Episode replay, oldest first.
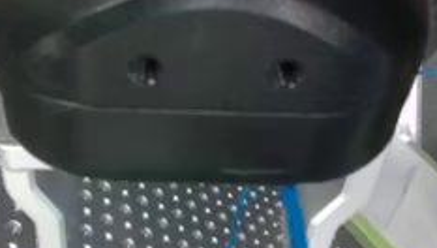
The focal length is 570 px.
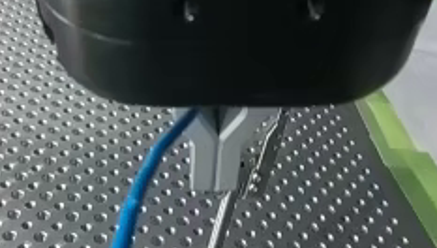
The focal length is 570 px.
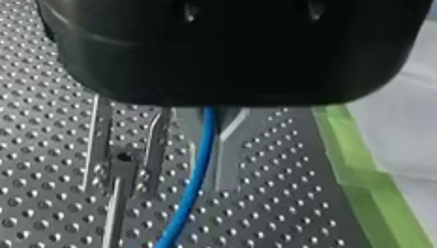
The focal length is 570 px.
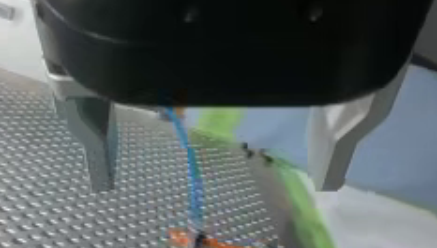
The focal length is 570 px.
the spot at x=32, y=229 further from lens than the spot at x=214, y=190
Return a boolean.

False

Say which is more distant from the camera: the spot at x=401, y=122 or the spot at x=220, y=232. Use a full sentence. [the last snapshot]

Seen from the camera, of the spot at x=401, y=122 and the spot at x=220, y=232 the further one is the spot at x=401, y=122.

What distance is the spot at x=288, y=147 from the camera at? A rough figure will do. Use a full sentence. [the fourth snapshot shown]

From the lens, the spot at x=288, y=147 is about 101 centimetres away.

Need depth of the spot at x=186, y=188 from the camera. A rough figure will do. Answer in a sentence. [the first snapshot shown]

The camera's distance to the spot at x=186, y=188 comes out to 35 centimetres.

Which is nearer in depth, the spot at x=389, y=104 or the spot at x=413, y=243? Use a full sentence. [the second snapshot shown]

Looking at the spot at x=389, y=104 and the spot at x=413, y=243, what sits nearer the lens is the spot at x=413, y=243.

